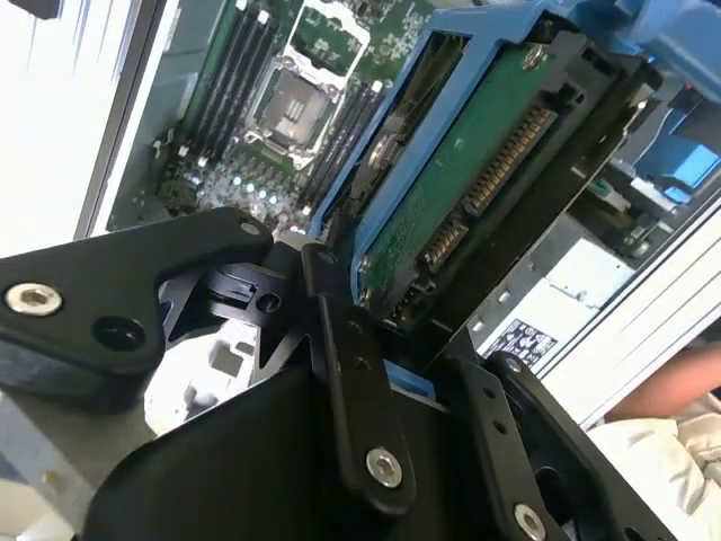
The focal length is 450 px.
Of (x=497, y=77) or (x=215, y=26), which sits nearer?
(x=497, y=77)

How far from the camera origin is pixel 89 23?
0.437m

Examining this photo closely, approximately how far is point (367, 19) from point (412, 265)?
38.2cm

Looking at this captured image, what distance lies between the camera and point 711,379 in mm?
849

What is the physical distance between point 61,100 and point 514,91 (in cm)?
53.2

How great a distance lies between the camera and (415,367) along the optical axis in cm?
11.4

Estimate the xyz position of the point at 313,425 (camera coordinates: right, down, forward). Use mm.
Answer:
(-8, 27, 77)

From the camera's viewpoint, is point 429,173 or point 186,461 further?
point 429,173

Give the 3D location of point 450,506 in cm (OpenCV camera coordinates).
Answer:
(1.6, 4.1, 7.6)

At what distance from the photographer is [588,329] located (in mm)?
398

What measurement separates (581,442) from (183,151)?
17.82 inches

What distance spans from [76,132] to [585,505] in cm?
56.7

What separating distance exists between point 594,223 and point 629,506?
1.278 ft

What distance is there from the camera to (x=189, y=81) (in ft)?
1.382

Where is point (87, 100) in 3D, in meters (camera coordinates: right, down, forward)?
(-0.289, -0.179, 0.471)

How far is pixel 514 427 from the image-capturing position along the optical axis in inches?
3.62

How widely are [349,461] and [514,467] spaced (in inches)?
1.34

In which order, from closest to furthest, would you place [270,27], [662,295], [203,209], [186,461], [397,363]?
[186,461], [397,363], [662,295], [270,27], [203,209]

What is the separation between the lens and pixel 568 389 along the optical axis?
435 millimetres

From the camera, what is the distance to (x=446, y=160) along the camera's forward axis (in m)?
0.112

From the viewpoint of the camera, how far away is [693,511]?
2.393 feet

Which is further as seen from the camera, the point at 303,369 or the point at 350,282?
the point at 350,282

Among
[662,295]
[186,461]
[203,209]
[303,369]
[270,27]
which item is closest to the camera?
[186,461]
